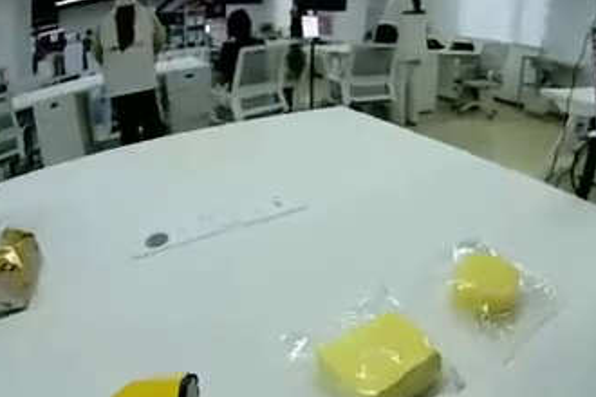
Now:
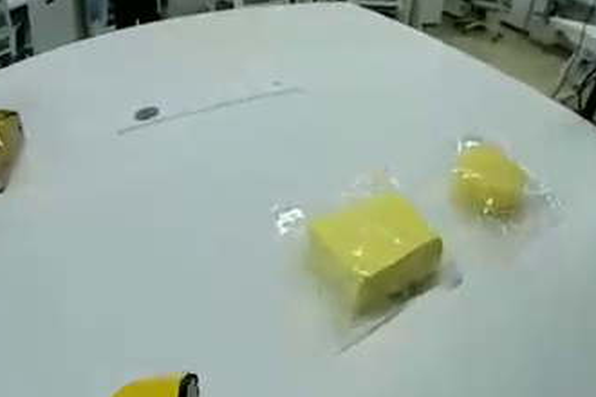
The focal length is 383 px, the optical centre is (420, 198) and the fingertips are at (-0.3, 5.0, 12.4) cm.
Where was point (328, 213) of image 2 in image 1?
[333, 338]
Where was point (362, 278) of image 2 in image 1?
out of view
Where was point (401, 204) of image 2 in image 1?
[400, 323]
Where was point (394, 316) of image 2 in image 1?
out of view
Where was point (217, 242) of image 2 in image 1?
[233, 368]
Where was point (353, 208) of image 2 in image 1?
[355, 331]
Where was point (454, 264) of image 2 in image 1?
[455, 370]
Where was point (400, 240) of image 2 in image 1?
[400, 360]
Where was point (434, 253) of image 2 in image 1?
[433, 367]
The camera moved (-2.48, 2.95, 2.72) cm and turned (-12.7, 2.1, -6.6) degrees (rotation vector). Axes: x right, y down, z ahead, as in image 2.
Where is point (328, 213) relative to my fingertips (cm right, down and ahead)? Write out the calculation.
In image 1: (333, 338)
Lens distortion: too large to triangulate
Depth by eye ≈ 29.9 cm
Right of the camera = (x - centre x) * depth / focal length = (328 - 420) * 29.9 / 383 = -7.2 cm
Down from the camera = (y - centre y) * depth / focal length = (213 - 198) * 29.9 / 383 = 1.2 cm
From the fingertips = (right, down, depth) - fingertips = (-7.2, 1.2, 29.9) - (-0.3, 5.0, 12.4) = (-6.9, -3.8, 17.5) cm
Would closing now pinch that exact spot? no
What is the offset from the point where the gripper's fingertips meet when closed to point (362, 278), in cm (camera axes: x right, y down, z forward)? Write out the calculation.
In image 1: out of view, so can't triangulate
Depth by eye ≈ 25.8 cm
Right of the camera ≈ -4.1 cm
Down from the camera ≈ 5.6 cm
From the fingertips = (right, down, depth) - fingertips = (-4.1, 5.6, 25.8) - (-0.3, 5.0, 12.4) = (-3.8, 0.6, 13.4) cm
Would closing now pinch that exact spot? no
